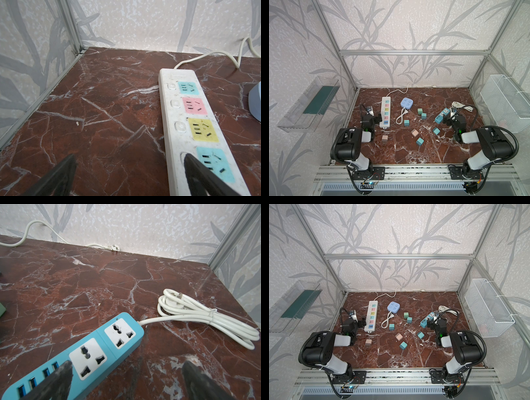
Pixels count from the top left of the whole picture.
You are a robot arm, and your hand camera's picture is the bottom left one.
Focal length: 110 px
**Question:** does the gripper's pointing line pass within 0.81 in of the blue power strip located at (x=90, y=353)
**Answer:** Nope.

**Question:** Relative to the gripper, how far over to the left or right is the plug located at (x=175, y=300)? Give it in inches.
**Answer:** Should be 3.8 in right.

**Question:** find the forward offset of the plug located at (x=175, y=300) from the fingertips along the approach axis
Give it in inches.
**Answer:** Approximately 5.1 in.

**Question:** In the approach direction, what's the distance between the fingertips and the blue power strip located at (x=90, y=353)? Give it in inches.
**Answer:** I'd say 1.4 in.

